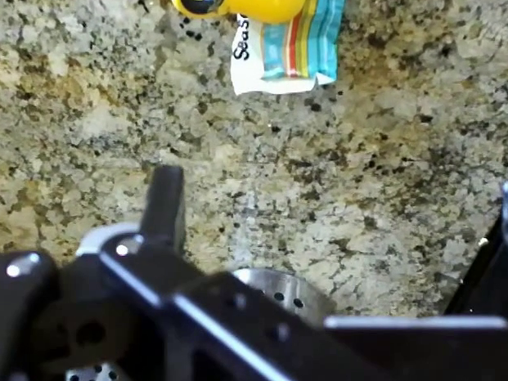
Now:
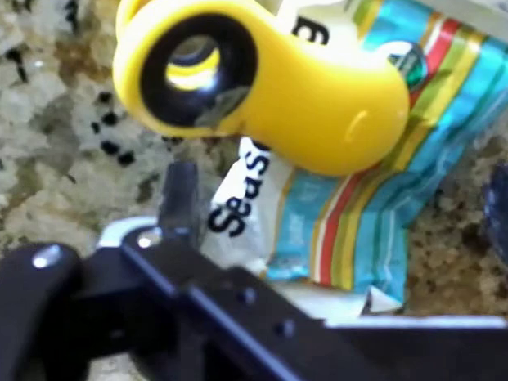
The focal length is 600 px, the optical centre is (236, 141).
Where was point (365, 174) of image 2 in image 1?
[298, 19]
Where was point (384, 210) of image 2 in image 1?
[319, 36]
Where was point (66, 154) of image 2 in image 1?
[173, 41]
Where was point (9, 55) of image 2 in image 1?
[139, 2]
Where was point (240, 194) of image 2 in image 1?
[241, 39]
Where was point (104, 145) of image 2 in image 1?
[187, 32]
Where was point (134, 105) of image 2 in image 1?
[181, 8]
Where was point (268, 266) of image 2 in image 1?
[264, 71]
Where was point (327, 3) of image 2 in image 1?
out of view
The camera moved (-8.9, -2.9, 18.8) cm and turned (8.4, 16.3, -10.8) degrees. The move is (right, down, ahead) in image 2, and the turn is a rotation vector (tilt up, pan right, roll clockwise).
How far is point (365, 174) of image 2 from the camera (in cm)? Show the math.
Same point in image 1: (298, 19)
Lens distortion: small
Corrected for the turn = (298, 19) rotated by (-8.4, -16.3, 10.8) degrees = (140, 106)
Parallax in x = 140 − 365 = -225 px
Pixels from centre = 140 − 236 = -96 px
Depth = (focal length × move right − pixels from centre × move ahead) ÷ parallax = (600 × (-8.9) − (-96) × 18.8) ÷ (-225) = (-5340 − (-1804.8)) ÷ (-225) = -3535.2 ÷ (-225) = 15.7 cm
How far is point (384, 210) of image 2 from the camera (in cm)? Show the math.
Same point in image 1: (319, 36)
Lens distortion: small
Corrected for the turn = (319, 36) rotated by (-8.4, -16.3, 10.8) degrees = (158, 126)
Parallax in x = 158 − 384 = -226 px
Pixels from centre = 158 − 236 = -78 px
Depth = (focal length × move right − pixels from centre × move ahead) ÷ parallax = (600 × (-8.9) − (-78) × 18.8) ÷ (-226) = (-5340 − (-1466.4)) ÷ (-226) = -3873.6 ÷ (-226) = 17.1 cm
